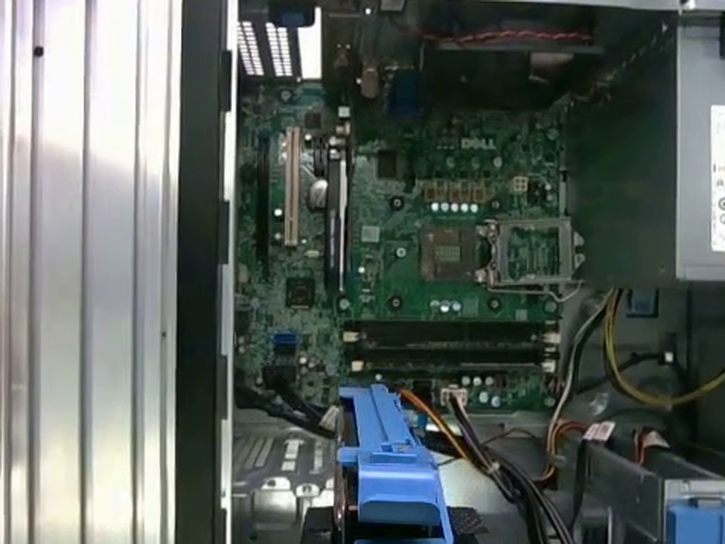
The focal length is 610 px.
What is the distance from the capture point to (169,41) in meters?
0.476

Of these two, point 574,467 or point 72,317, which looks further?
point 72,317

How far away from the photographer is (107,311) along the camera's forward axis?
46.0 cm

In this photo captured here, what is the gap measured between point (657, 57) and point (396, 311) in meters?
0.231

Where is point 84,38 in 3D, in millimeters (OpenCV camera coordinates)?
(-217, -181, 472)

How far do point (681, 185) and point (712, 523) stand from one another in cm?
17.6

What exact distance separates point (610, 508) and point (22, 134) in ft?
1.628

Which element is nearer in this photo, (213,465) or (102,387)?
(213,465)

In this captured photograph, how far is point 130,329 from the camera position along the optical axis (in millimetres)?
460

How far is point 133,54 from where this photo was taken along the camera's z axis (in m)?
0.473

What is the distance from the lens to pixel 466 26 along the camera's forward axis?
0.323m

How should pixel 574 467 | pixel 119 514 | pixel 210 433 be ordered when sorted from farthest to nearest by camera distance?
pixel 119 514, pixel 574 467, pixel 210 433

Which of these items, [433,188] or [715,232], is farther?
[433,188]

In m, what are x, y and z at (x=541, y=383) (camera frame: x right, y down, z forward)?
(0.135, 0.085, 0.457)

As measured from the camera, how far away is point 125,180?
467mm

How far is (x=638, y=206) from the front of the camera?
36.6 centimetres

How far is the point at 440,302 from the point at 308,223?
11.5cm

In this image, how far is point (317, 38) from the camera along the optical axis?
0.394m

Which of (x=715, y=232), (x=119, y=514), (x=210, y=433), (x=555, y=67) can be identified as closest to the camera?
(x=210, y=433)

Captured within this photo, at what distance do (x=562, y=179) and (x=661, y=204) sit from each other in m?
0.141

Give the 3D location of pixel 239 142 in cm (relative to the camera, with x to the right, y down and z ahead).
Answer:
(-9.1, -9.6, 45.2)

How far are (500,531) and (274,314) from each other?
24.5cm

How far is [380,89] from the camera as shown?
448 millimetres
